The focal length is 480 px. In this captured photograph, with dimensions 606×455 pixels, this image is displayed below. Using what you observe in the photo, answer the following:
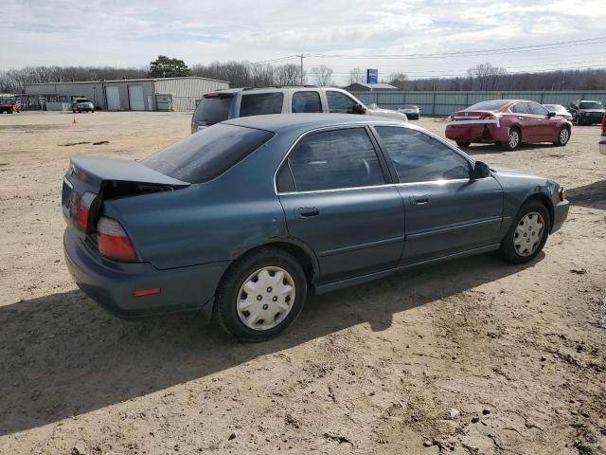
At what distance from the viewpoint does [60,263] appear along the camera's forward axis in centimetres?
498

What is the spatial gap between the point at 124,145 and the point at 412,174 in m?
16.2

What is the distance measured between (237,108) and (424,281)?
17.4 ft

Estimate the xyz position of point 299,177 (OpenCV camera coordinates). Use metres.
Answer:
(-0.02, -0.37, 3.53)

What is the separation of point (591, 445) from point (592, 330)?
4.70 ft

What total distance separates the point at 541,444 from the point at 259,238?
2.00 m

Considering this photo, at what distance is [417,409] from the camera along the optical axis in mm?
2785

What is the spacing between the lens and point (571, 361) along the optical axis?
326 centimetres

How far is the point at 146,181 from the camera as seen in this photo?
120 inches

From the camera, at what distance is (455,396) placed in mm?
2896

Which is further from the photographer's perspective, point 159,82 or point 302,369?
point 159,82

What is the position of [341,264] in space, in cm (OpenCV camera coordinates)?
(30, 29, 369)

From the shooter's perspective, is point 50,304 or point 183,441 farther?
point 50,304

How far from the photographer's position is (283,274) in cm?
343

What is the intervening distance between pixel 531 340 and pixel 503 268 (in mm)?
1497

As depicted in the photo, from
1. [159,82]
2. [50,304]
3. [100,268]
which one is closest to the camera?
[100,268]

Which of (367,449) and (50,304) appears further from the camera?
(50,304)

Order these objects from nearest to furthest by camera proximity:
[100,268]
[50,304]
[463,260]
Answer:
[100,268] → [50,304] → [463,260]

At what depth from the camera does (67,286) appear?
4.42 metres

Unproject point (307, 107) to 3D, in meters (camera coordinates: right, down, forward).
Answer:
(0.08, -2.32, 9.27)

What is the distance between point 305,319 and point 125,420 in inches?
62.9

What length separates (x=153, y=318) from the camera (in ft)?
10.1

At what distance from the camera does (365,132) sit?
3990 millimetres
